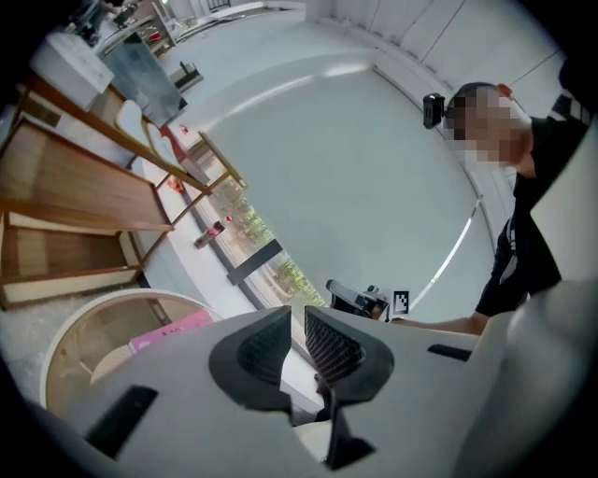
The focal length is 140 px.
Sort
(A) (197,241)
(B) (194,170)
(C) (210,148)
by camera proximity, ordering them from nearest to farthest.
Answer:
(B) (194,170) → (C) (210,148) → (A) (197,241)

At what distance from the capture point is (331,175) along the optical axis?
71.0 centimetres

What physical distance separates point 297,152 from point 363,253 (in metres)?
0.65

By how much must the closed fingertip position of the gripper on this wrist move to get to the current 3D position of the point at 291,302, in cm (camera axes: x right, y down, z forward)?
(-5.0, 34.2, 73.5)

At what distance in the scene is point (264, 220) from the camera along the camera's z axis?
680 mm

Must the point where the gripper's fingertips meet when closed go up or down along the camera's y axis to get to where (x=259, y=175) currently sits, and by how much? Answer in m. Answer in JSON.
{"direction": "up", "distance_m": 0.387}

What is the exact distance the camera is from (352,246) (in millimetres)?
697

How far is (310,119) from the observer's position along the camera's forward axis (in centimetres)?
72.3

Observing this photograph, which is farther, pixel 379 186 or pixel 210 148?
pixel 379 186

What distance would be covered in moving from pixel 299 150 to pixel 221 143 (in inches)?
18.51

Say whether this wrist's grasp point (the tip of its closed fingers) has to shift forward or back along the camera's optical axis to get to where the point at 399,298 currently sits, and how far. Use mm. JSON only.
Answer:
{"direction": "forward", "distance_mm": 148}

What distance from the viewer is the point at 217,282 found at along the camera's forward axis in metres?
0.60

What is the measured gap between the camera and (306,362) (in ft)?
2.39

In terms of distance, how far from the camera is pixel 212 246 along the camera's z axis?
75.8 centimetres

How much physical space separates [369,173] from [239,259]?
0.93 metres

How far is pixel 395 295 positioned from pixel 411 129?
1.30 m

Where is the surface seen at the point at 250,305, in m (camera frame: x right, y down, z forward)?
(-0.270, 0.376, 0.731)

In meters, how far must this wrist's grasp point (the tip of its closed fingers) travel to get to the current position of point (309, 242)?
0.58

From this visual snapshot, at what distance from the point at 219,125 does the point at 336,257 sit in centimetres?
108.2

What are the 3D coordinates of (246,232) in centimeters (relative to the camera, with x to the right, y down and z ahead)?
(-33.0, -4.1, 85.3)

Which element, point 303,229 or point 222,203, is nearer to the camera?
point 303,229

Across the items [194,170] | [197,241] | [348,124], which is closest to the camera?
[194,170]

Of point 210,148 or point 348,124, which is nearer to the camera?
point 210,148

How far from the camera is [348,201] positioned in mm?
707

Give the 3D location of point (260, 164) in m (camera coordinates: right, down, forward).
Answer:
(-0.206, -0.402, 0.691)

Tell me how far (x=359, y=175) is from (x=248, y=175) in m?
0.61

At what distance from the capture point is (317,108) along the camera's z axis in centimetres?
72.9
